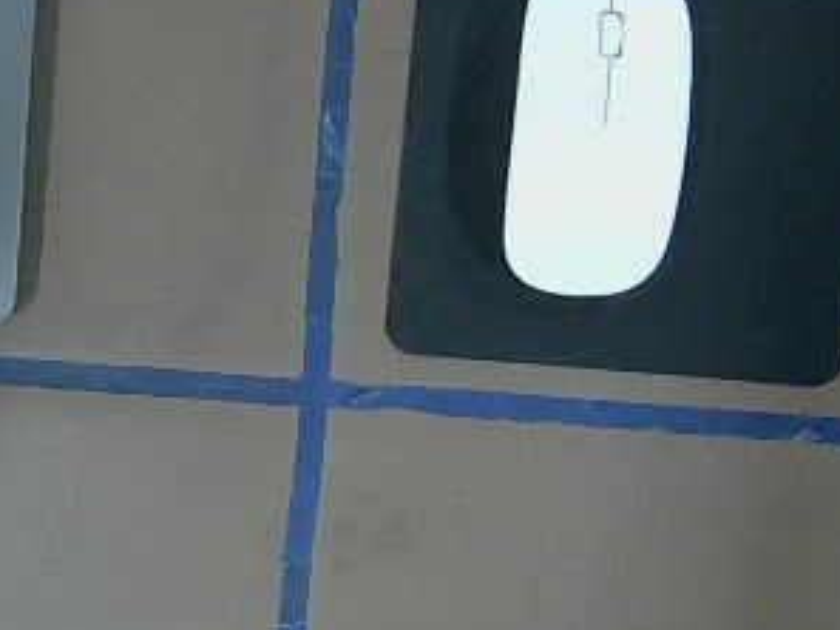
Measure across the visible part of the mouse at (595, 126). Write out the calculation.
True span ≈ 5.7 cm
Opposite edges: (515, 118), (684, 136)
Span in pixels = √((684 − 515)² + (136 − 118)²) = 170 px
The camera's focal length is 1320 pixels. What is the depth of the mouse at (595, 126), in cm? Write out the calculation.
Depth = focal length × true span / span in pixels = 1320 × 5.7 / 170 = 44.3 cm
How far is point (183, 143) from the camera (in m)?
0.457
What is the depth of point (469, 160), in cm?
46.0
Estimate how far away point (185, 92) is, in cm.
45.5
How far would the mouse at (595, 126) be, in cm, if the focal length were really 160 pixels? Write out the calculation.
Depth = focal length × true span / span in pixels = 160 × 5.7 / 170 = 5.4 cm
